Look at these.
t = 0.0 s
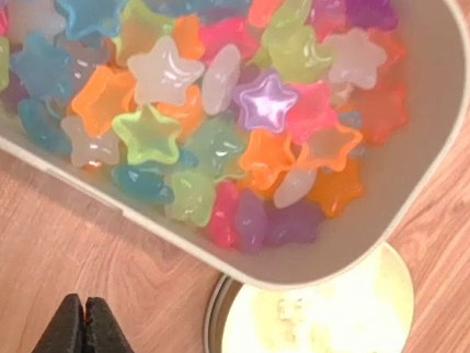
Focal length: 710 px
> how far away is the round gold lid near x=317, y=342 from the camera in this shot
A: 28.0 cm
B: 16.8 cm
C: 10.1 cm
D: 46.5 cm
A
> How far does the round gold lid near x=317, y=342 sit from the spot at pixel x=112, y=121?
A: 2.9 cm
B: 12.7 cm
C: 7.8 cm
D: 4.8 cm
B
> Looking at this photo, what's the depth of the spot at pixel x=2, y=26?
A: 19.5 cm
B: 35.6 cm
A
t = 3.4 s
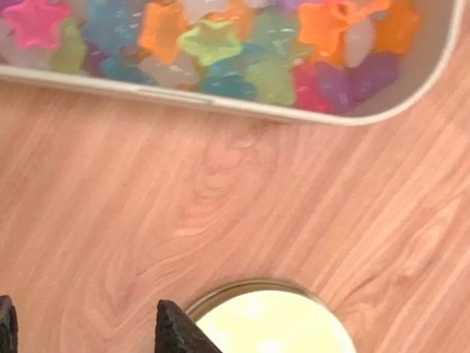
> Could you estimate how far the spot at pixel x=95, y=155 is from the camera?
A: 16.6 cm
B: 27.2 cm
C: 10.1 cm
B
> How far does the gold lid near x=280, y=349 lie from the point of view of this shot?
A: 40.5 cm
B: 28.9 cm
B
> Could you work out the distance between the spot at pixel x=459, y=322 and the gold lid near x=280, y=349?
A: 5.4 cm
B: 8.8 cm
B
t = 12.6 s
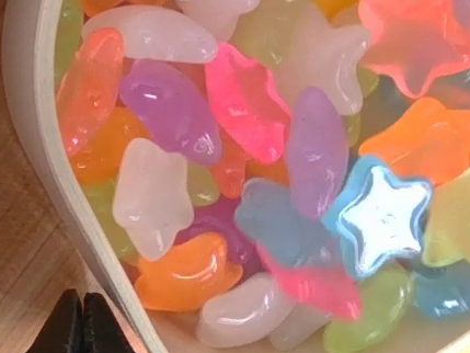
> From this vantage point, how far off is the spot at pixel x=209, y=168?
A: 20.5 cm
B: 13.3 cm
B
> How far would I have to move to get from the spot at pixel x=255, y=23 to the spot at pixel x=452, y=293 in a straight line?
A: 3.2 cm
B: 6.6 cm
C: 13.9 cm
B
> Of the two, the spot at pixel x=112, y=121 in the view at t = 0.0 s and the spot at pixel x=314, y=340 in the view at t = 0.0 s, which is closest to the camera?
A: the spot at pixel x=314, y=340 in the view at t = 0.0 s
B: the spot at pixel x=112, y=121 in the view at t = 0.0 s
B
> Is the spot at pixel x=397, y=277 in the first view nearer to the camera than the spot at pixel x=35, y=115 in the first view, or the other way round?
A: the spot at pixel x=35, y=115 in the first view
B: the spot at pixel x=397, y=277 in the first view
A
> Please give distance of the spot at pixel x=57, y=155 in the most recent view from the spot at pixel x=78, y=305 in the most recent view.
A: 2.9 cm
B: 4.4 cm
B
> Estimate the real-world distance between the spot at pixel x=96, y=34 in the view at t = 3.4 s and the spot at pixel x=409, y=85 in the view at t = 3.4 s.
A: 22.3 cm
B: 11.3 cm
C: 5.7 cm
B
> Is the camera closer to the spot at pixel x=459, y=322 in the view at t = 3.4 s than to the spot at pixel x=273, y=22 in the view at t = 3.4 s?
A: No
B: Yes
A
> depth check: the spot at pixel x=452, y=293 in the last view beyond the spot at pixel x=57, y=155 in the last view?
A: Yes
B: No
A
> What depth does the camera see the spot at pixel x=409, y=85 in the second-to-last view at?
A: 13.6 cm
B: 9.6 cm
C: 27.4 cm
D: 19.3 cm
C
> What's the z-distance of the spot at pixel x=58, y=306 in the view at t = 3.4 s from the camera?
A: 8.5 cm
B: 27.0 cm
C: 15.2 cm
B
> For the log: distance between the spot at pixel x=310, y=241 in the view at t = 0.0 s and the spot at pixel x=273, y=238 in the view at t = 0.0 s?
1.2 cm
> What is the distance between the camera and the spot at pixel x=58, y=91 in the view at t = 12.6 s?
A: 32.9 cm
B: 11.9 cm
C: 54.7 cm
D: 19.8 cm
B
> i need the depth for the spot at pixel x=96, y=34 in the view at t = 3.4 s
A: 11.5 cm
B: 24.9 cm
B
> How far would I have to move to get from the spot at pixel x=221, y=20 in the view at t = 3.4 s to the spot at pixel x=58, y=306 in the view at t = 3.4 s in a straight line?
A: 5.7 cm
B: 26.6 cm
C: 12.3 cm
C
